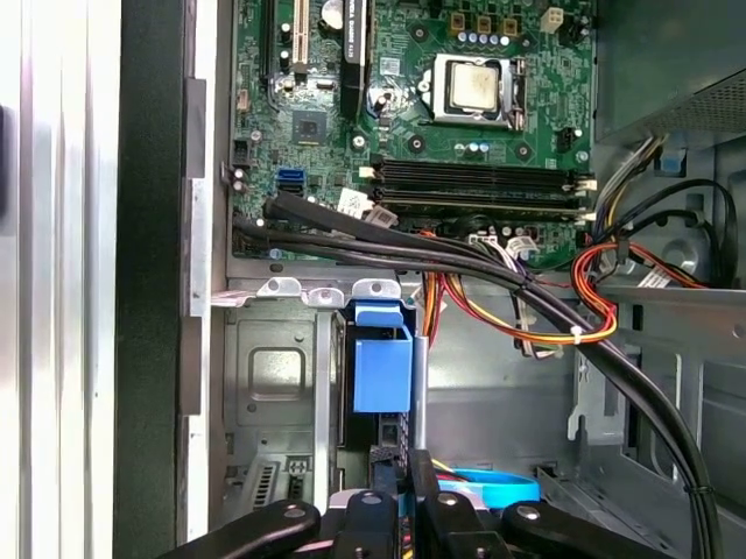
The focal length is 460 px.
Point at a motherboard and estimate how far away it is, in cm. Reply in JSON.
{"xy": [438, 113], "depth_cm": 30.4}
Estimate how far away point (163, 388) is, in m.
0.14
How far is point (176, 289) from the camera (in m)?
0.14
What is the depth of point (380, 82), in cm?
30.3
